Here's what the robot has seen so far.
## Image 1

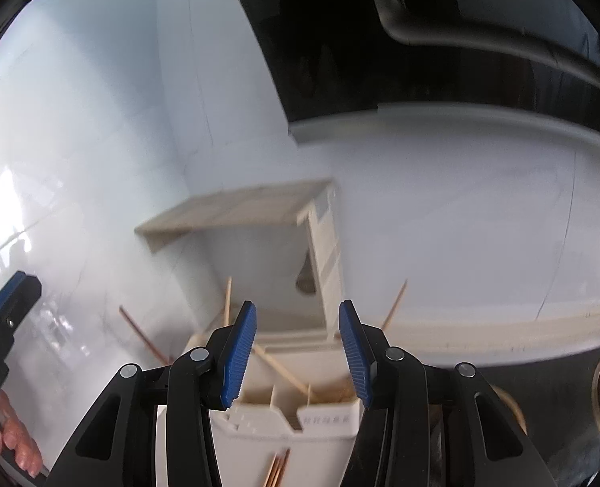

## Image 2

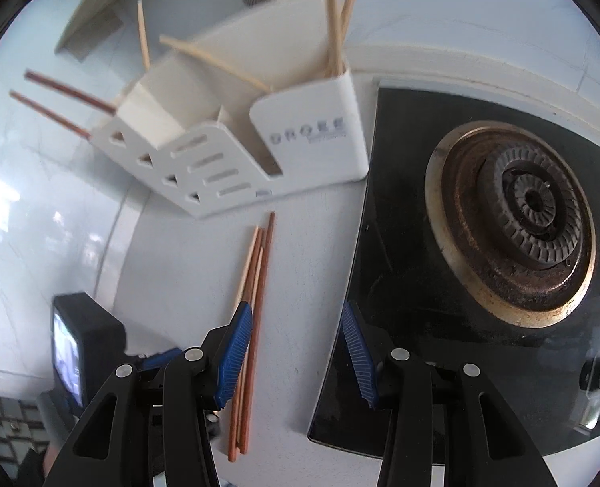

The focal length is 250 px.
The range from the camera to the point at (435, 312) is 15.3 cm.
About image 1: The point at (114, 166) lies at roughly 28.0 cm from the camera.
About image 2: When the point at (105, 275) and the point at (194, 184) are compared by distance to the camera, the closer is the point at (194, 184).
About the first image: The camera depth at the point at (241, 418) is 24.2 cm.
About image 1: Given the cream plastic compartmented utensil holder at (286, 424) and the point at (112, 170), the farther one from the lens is the point at (112, 170).
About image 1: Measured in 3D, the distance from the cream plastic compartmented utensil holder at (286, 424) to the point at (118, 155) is 44.8 cm.
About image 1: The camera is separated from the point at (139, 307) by 32.9 cm.
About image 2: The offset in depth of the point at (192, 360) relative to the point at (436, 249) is -9.6 cm.
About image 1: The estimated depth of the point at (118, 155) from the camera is 28.4 cm.
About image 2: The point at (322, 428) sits 15.1 cm from the camera.
